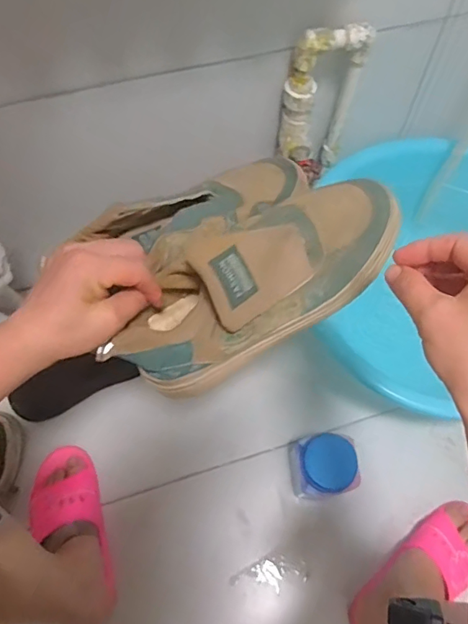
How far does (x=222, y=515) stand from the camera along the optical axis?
0.743 meters

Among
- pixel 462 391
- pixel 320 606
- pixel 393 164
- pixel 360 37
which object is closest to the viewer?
pixel 462 391

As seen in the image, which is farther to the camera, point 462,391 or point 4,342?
point 4,342

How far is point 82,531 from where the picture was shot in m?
0.652

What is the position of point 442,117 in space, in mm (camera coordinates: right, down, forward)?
(332, -306, 763)

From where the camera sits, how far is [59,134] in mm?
631

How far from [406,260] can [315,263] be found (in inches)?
4.26

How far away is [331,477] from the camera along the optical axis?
652mm

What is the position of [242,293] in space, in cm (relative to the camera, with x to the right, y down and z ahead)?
(0.7, -1.3, 37.6)

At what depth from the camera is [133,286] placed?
37.8 centimetres

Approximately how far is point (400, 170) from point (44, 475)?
741 mm

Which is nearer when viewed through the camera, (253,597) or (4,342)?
(4,342)

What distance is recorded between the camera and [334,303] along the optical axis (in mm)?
419

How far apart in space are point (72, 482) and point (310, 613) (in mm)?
382

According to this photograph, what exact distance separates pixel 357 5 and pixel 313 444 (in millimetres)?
551

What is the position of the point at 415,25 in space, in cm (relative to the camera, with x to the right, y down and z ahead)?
(22.9, -35.9, 61.1)

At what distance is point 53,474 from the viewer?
2.370ft

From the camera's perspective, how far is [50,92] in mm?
593

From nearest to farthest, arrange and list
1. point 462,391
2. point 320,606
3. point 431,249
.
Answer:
point 462,391, point 431,249, point 320,606

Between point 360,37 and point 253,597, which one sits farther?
point 253,597

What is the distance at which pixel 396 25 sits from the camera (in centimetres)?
60.4

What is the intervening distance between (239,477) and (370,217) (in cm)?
49.2

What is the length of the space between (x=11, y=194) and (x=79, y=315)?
0.373 metres
